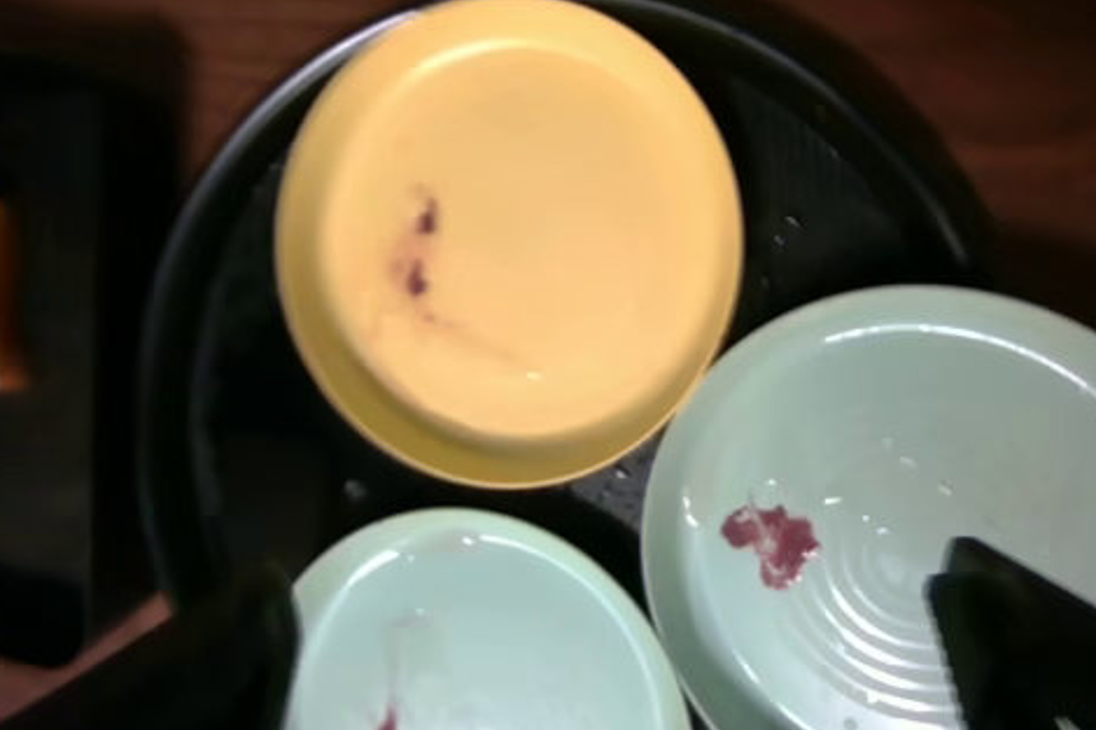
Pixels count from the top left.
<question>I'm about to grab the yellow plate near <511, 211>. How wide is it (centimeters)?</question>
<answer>18.9 cm</answer>
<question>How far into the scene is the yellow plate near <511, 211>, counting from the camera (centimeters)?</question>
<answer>30.6 cm</answer>
